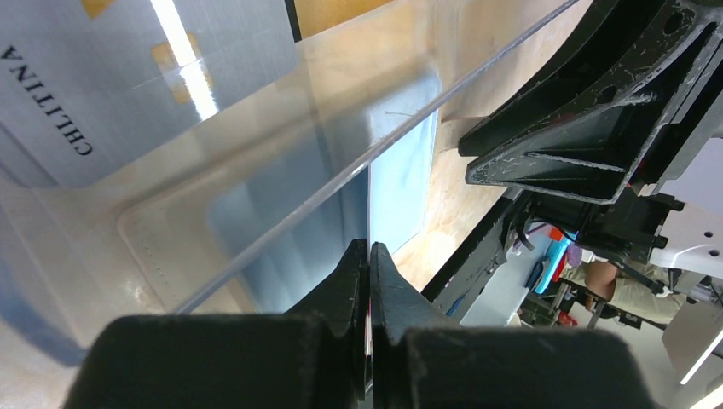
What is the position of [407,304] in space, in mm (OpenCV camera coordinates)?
(9, 23, 83)

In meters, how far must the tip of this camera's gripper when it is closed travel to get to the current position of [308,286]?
0.040

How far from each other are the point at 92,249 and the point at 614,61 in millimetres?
237

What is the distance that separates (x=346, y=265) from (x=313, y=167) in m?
0.046

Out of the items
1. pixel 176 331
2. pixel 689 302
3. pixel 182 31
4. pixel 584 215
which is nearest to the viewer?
pixel 176 331

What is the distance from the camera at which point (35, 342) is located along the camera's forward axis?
0.093 metres

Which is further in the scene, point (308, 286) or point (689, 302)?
point (689, 302)

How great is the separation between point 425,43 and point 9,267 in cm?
16.6

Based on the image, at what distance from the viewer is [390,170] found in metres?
0.179

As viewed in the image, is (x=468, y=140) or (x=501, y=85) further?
(x=501, y=85)

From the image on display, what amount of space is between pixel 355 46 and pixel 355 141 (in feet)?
0.122

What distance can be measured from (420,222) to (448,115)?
0.233 ft

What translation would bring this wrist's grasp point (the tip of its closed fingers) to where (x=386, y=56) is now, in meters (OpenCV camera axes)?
(0.008, -0.081, 0.003)

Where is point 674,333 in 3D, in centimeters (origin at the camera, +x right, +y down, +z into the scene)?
(85.0, 35.7, 100.7)

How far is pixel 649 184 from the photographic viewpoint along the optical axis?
19.0cm

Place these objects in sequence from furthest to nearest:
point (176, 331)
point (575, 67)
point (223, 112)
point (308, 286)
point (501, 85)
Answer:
point (501, 85) > point (575, 67) > point (308, 286) > point (223, 112) > point (176, 331)

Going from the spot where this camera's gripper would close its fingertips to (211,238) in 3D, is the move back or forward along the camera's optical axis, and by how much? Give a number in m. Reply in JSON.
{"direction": "back", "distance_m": 0.028}

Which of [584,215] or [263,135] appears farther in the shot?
[584,215]

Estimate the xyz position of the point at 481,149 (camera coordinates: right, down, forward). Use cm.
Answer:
(7.1, -3.5, 23.1)

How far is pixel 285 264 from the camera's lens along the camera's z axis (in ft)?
0.500

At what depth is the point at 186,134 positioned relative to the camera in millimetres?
100

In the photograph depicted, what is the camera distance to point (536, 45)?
29.1 centimetres

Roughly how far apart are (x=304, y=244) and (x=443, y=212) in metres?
0.152

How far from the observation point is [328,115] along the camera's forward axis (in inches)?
5.42

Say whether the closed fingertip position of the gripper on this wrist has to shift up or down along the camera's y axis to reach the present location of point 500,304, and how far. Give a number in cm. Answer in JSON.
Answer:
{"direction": "down", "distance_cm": 16.4}

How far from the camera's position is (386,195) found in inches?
7.41

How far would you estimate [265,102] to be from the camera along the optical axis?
115 millimetres
